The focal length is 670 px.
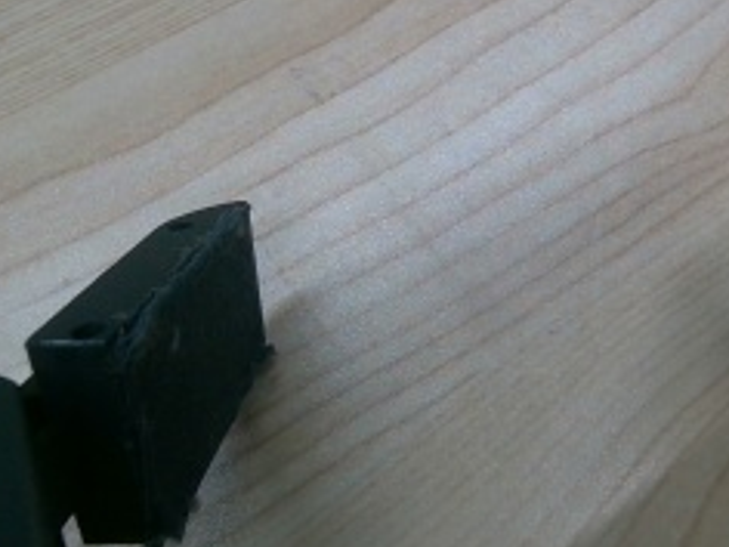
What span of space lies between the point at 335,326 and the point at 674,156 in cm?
7.2

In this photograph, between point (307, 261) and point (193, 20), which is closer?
point (307, 261)

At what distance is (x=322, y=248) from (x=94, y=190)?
4.6 cm

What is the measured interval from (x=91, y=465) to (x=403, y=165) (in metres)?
0.075

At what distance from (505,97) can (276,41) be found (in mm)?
49

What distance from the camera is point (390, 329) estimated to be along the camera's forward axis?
118 mm

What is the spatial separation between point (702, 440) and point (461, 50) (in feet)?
0.286

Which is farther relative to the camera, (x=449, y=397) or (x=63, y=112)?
(x=63, y=112)

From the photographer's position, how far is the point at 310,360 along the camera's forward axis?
11.9cm

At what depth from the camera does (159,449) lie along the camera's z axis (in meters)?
0.077

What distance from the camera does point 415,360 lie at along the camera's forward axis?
116 mm

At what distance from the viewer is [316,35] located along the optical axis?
0.460ft

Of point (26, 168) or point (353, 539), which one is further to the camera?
point (26, 168)

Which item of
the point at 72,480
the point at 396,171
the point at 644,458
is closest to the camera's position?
the point at 72,480

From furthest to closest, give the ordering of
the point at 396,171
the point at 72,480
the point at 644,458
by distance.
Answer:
the point at 396,171 → the point at 644,458 → the point at 72,480

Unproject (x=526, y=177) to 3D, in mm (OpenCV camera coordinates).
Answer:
(31, -18, 124)

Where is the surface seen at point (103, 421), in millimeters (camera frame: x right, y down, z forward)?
(-26, 15, 73)

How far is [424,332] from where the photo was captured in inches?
4.61

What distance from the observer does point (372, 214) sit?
0.125 meters

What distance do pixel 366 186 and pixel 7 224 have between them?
2.62 inches

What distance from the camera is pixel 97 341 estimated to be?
70 mm

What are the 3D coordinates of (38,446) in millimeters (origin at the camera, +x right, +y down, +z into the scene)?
(-31, 17, 71)

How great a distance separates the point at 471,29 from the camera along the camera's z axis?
0.447ft
